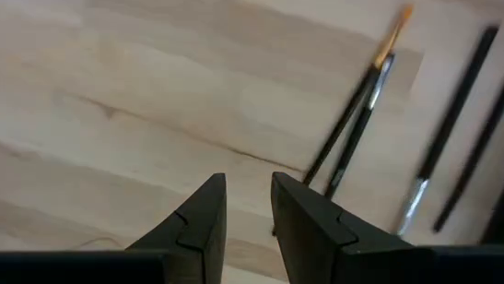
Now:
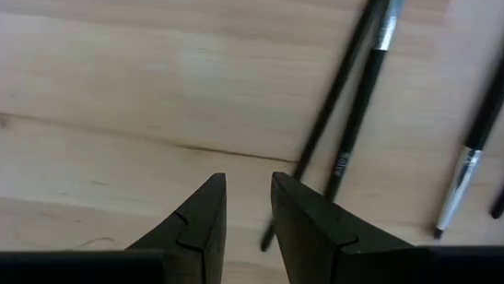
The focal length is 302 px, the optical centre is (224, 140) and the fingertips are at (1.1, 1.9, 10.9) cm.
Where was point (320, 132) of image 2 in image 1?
[325, 154]
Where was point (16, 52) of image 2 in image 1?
[136, 69]
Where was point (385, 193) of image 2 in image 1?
[364, 204]
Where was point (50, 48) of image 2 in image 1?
[159, 71]
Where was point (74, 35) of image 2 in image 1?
[176, 65]
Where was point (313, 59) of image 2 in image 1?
[325, 107]
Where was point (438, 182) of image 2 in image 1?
[398, 201]
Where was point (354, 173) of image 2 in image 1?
[344, 188]
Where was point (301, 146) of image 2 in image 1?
[312, 162]
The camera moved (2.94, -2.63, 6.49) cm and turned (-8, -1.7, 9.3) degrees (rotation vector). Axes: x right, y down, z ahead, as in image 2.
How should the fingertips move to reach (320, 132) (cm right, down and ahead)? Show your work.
In image 1: (325, 154)
Lens distortion: small
With the camera's turn undone = (325, 154) rotated by (8, 1.7, -9.3) degrees = (333, 94)
Parallax in y = 94 - 132 = -38 px
Pixels from centre = 94 - 140 = -46 px
Depth = (focal length · move down - pixels from centre · move ahead) / parallax = (302 · (-2.63) - (-46) · 6.49) / (-38) = (-794.26 - (-298.54)) / (-38) = -495.72 / (-38) = 13.0 cm
Right of the camera = (x - centre x) · depth / focal length = (320 - 224) · 13.0 / 302 = 4.1 cm
Down from the camera = (y - centre y) · depth / focal length = (132 - 140) · 13.0 / 302 = -0.3 cm
Offset = (right, down, depth) - fingertips = (4.1, -0.3, 13.0) - (1.1, 1.9, 10.9) = (3.0, -2.2, 2.1) cm
Between the fingers? no
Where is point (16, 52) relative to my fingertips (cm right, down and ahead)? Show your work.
In image 1: (136, 69)
Lens distortion: small
With the camera's turn undone = (136, 69) rotated by (8, 1.7, -9.3) degrees = (128, 39)
Parallax in x = 128 - 16 = 112 px
Pixels from centre = 128 - 224 = -96 px
Depth = (focal length · move right - pixels from centre · move ahead) / parallax = (302 · 2.94 - (-96) · 6.49) / 112 = (887.88 - (-623.04)) / 112 = 1510.92 / 112 = 13.5 cm
Right of the camera ≈ -9.5 cm
Down from the camera ≈ -4.0 cm
Offset = (right, down, depth) - fingertips = (-9.5, -4.0, 13.5) - (1.1, 1.9, 10.9) = (-10.6, -5.9, 2.6) cm
Between the fingers? no
